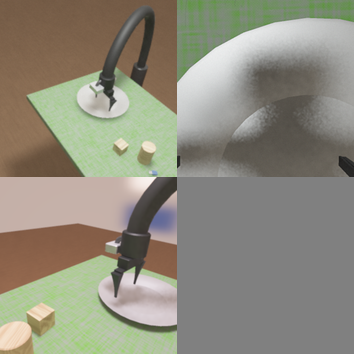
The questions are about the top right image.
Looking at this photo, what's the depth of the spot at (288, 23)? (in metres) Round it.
0.11 metres
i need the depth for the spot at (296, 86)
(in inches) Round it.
5 inches
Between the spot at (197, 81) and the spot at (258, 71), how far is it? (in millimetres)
45 millimetres
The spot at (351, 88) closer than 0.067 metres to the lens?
no
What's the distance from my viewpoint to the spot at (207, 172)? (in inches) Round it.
5 inches
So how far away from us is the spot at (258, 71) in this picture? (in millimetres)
122 millimetres
